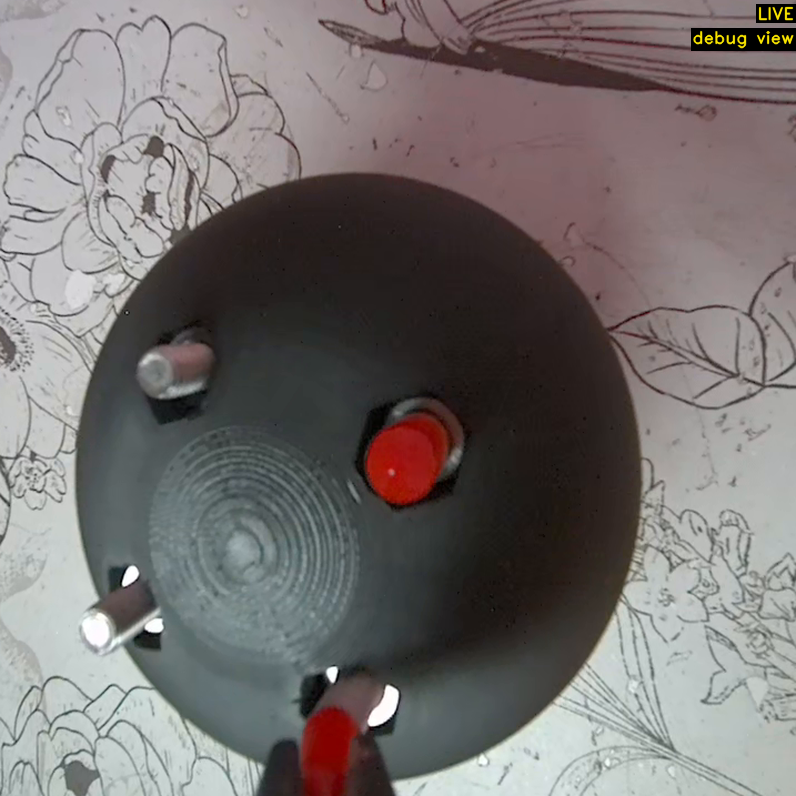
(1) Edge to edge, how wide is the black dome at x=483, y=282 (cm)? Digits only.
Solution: 10.1
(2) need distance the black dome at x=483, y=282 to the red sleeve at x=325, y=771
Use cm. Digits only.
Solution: 7.3
